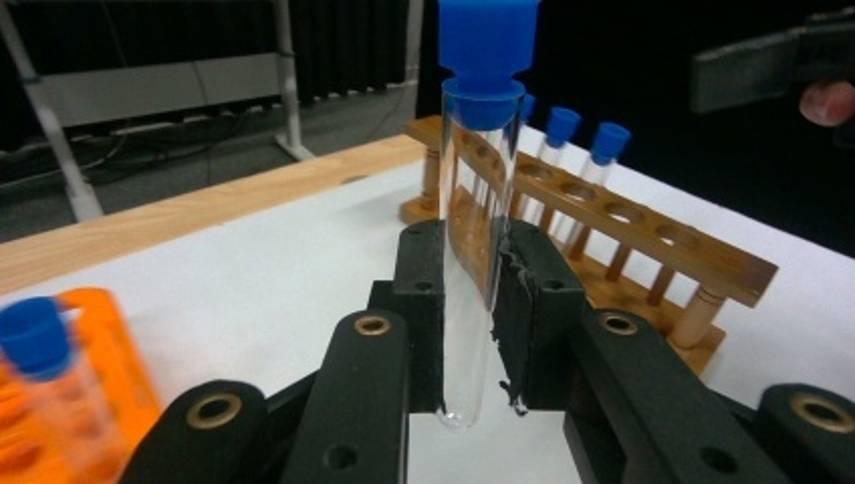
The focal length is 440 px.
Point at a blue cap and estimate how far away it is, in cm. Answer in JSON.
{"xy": [33, 335], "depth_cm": 11.1}
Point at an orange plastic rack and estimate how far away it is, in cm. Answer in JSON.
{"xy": [31, 452], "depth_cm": 15.0}
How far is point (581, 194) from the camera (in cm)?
27.0
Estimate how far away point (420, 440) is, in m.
0.216
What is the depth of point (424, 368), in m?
0.081
